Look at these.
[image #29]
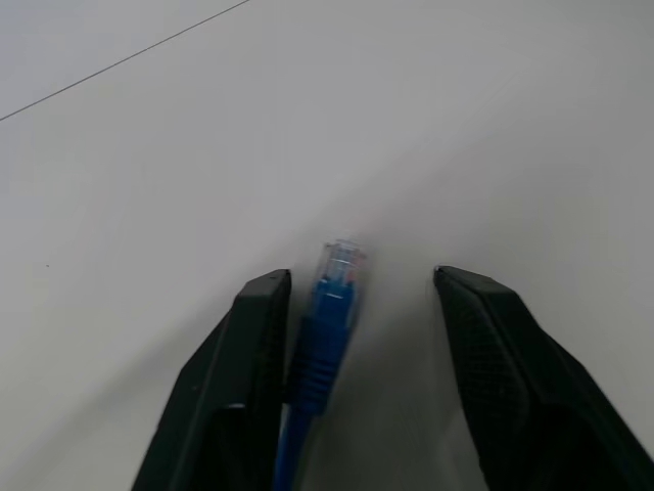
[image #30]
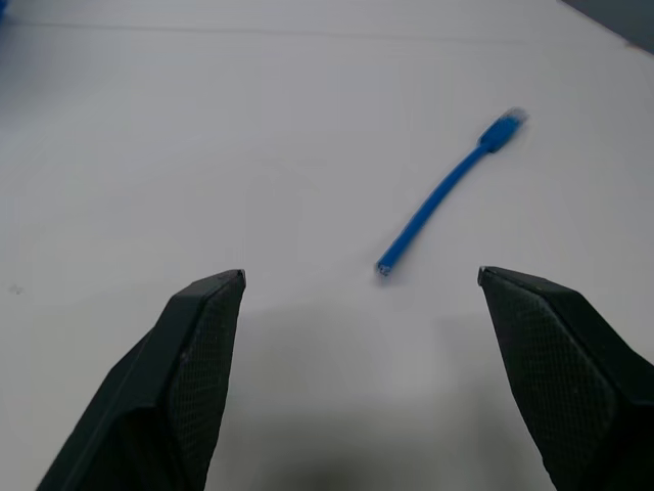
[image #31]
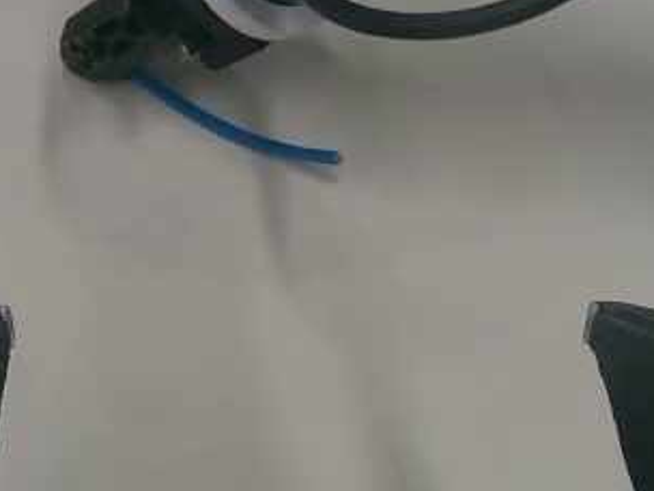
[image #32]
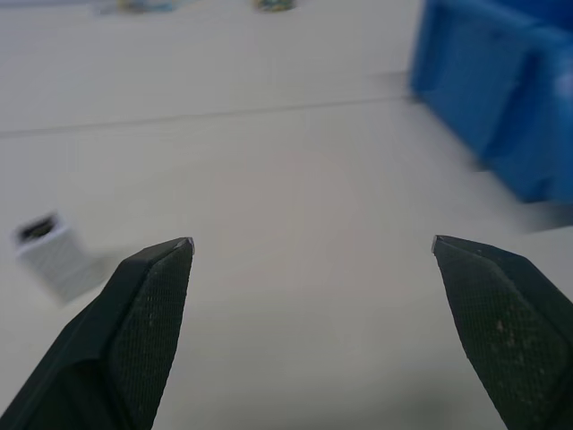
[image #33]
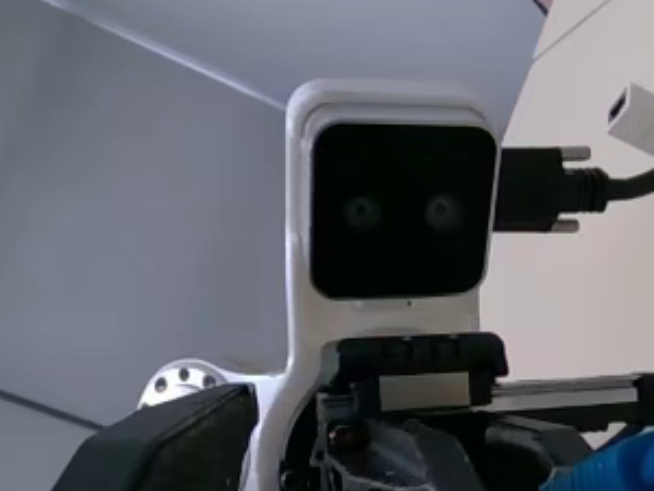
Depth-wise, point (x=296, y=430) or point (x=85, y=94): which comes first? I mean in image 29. point (x=296, y=430)
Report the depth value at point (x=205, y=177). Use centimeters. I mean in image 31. 30.3
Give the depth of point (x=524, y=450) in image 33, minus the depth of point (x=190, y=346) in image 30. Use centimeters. 8.4
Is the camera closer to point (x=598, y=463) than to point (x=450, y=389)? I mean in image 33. Yes.
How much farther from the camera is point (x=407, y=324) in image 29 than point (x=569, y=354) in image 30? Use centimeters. 3.6
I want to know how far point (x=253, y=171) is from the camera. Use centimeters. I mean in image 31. 30.2
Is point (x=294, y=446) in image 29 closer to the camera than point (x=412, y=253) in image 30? Yes.
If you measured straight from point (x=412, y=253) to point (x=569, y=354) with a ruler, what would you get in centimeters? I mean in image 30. 9.0
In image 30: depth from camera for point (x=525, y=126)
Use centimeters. 22.1
